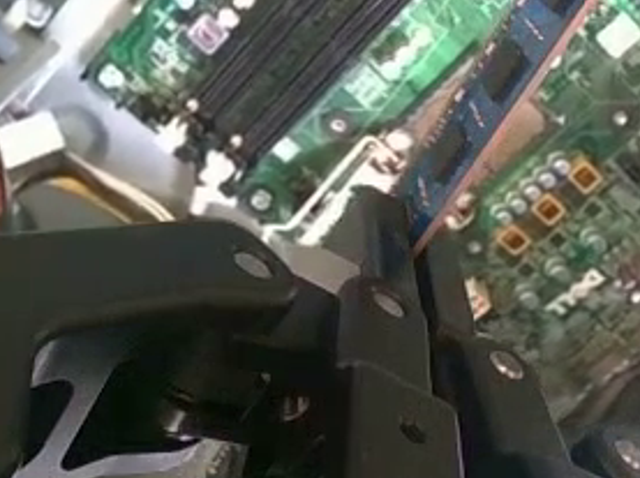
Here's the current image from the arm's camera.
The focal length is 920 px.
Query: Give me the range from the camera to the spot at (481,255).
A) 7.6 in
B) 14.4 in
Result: B
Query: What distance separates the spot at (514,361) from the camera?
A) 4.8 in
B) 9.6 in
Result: A
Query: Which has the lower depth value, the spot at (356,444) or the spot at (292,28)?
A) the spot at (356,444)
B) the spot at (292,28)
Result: A
